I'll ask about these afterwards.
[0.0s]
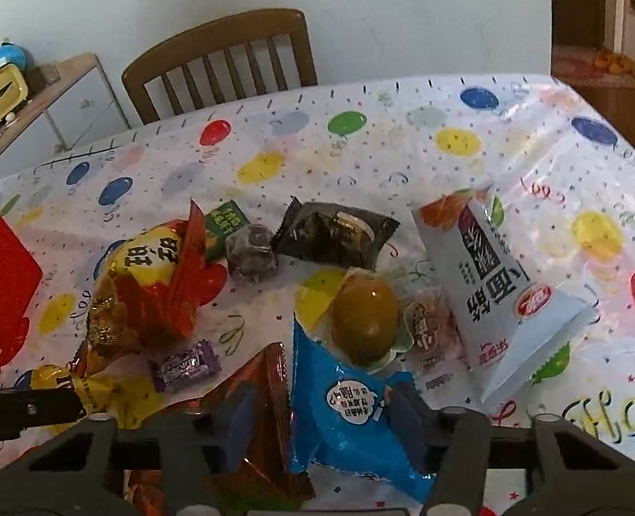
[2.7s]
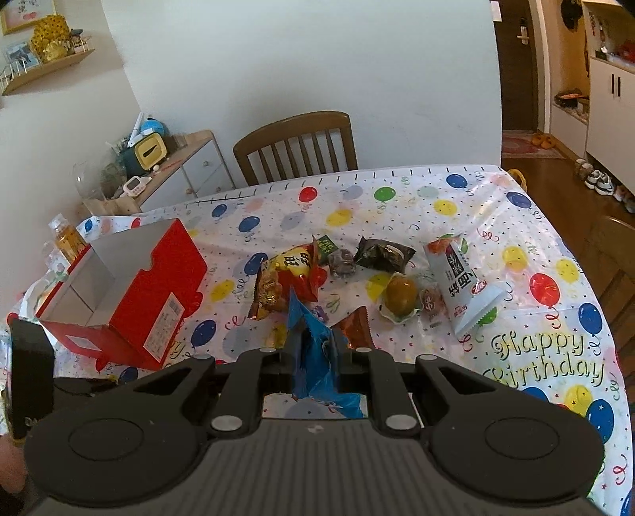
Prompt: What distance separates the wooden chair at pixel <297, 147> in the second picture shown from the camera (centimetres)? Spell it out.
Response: one hundred ten centimetres

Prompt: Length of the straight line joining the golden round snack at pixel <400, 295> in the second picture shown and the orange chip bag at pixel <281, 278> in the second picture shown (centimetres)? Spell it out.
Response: fourteen centimetres

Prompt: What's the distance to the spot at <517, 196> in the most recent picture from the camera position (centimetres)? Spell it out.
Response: forty-two centimetres

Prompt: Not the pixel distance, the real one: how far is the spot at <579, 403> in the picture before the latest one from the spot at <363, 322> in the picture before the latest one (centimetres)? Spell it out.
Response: twelve centimetres

